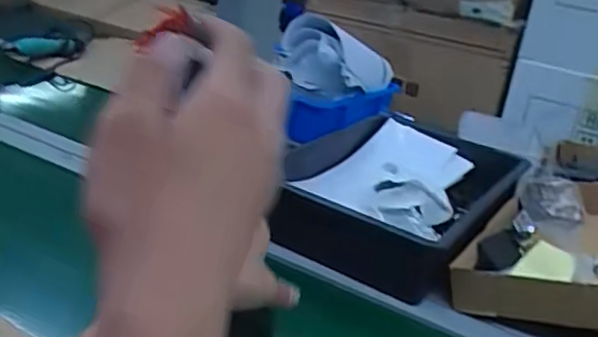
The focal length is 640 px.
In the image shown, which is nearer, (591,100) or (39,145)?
(39,145)

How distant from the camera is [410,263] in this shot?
73.8 centimetres

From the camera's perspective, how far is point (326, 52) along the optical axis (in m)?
1.140

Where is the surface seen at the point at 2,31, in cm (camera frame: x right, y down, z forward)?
(-63.3, -29.3, 136.2)

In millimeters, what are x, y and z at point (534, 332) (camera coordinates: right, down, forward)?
(266, 185, 719)

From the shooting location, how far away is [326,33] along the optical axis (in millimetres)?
1130

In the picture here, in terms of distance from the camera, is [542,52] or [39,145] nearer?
[39,145]

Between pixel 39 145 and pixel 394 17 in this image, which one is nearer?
pixel 39 145

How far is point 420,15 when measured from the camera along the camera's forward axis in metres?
1.314

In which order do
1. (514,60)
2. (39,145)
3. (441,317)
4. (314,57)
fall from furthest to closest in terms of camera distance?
(514,60) > (314,57) > (39,145) > (441,317)

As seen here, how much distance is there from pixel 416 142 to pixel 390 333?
0.391m

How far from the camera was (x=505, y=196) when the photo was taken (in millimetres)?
919

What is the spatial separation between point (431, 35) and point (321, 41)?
0.999 ft

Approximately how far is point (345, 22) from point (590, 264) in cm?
73.6

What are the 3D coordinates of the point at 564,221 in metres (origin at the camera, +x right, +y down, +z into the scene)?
(0.392, 0.078, 0.942)

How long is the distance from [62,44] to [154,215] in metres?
1.289

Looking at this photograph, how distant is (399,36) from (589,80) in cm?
38.3

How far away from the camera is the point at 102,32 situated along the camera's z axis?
5.036 feet

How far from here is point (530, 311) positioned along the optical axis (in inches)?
27.36

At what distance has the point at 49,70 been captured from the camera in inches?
51.91

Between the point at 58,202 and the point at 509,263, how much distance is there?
0.593m

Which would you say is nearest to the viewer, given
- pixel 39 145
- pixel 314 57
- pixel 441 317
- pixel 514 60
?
pixel 441 317

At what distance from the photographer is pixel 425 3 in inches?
51.02
